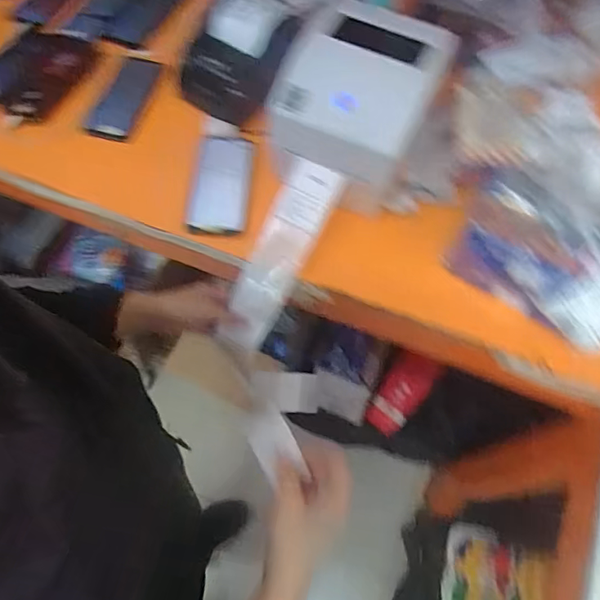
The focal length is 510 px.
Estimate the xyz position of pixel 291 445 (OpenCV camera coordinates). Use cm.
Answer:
(-0.8, 13.3, 46.8)

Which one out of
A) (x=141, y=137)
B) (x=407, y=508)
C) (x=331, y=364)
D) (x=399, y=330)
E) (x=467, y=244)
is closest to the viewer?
(x=467, y=244)

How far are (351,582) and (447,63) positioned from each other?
1.099 meters

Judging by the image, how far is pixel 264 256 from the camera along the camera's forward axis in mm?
663

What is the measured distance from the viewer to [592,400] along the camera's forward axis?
605 mm

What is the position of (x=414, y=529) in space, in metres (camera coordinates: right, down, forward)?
(0.264, 0.530, 1.182)

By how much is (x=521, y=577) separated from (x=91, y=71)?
1.216m

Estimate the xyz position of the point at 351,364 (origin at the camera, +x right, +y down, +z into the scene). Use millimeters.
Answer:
(106, 132, 1039)

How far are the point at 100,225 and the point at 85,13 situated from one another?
0.403m

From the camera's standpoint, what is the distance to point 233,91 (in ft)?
2.394

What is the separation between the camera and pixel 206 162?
0.735m

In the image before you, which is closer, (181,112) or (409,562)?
(181,112)

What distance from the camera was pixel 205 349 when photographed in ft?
3.690

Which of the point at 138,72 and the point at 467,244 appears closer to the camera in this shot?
the point at 467,244

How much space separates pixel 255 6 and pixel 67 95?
312mm

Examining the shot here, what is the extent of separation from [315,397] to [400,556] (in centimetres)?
42.9

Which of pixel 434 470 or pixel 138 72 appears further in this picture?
pixel 434 470

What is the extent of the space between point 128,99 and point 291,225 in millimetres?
357

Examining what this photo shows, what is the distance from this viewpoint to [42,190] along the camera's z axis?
72.4 centimetres

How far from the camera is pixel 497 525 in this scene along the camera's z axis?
1162 millimetres

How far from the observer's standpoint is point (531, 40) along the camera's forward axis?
0.820 m

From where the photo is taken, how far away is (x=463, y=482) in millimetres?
1179

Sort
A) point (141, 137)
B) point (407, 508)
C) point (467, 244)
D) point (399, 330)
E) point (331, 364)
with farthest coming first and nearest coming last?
point (407, 508), point (331, 364), point (141, 137), point (399, 330), point (467, 244)
